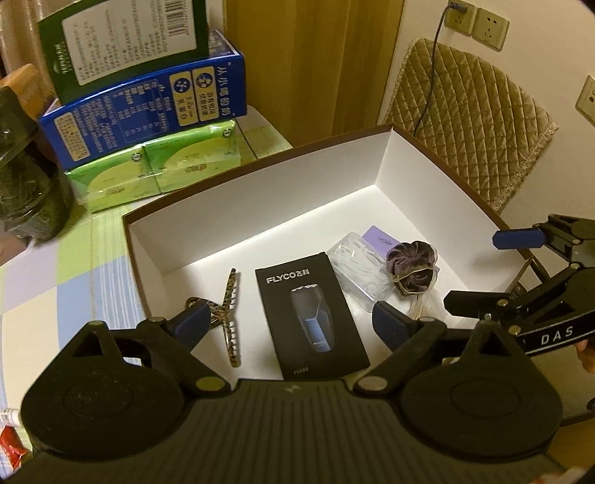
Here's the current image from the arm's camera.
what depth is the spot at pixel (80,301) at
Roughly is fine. 28 cm
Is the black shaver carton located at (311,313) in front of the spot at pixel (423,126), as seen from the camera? yes
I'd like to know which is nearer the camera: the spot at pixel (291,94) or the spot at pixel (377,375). the spot at pixel (377,375)
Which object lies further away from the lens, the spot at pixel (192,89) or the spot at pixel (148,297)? the spot at pixel (192,89)
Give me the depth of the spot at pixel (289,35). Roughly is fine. 48 cm
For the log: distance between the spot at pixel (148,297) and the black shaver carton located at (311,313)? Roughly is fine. 14 cm
